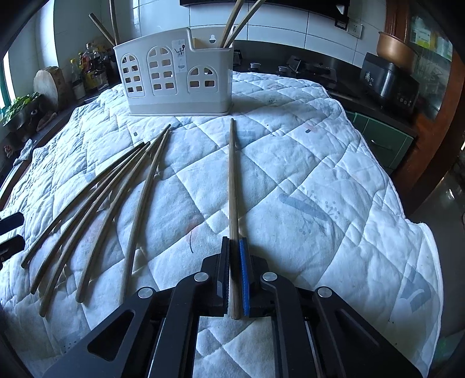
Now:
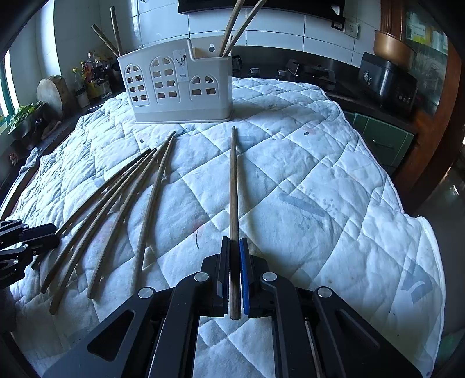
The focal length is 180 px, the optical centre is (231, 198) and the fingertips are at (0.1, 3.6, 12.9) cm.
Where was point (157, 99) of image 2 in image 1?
[153, 91]
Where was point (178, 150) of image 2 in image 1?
[173, 144]
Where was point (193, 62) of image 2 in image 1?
[192, 53]
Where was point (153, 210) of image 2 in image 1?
[144, 209]
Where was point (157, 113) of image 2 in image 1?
[152, 105]
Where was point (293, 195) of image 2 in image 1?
[294, 196]
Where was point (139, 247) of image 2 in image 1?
[129, 248]
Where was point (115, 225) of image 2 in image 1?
[104, 223]
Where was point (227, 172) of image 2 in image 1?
[225, 169]
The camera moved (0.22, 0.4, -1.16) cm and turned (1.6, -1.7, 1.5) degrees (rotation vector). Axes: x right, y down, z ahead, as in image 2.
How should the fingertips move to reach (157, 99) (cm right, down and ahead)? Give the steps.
In image 1: (153, 91)
Lens distortion: too large to triangulate
Depth ≈ 24.7 cm
Right of the camera ≈ -12.4 cm
Down from the camera ≈ -16.3 cm
Offset = (right, down, depth) − fingertips = (-12.4, -16.3, 24.7) − (0.1, 3.6, 12.9) = (-12.5, -19.9, 11.8) cm
If I closed now, would that point be between the fingertips? no
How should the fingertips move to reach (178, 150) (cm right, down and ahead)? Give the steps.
In image 1: (173, 144)
Lens distortion: small
Without the rotation = (173, 144) rotated by (-1.6, 1.7, -1.5) degrees = (178, 151)
Shift in y = 151 − 150 = 1 px, too small to triangulate
Depth ≈ 22.2 cm
Right of the camera ≈ -7.0 cm
Down from the camera ≈ -6.2 cm
Offset = (right, down, depth) − fingertips = (-7.0, -6.2, 22.2) − (0.1, 3.6, 12.9) = (-7.1, -9.8, 9.3) cm
If I closed now, would that point be between the fingertips? no
